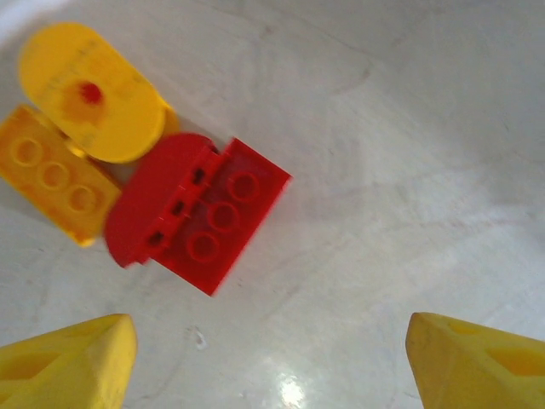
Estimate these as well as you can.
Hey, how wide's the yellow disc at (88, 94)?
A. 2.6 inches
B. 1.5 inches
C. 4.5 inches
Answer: B
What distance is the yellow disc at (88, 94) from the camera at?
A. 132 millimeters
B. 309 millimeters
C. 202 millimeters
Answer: A
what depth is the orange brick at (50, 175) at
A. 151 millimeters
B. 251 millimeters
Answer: A
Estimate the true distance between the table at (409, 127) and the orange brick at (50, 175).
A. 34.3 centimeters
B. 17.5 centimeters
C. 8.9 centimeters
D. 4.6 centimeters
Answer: B
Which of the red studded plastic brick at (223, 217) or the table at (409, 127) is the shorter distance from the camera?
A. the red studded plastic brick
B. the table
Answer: A
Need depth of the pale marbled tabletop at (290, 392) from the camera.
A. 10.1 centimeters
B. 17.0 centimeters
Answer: B
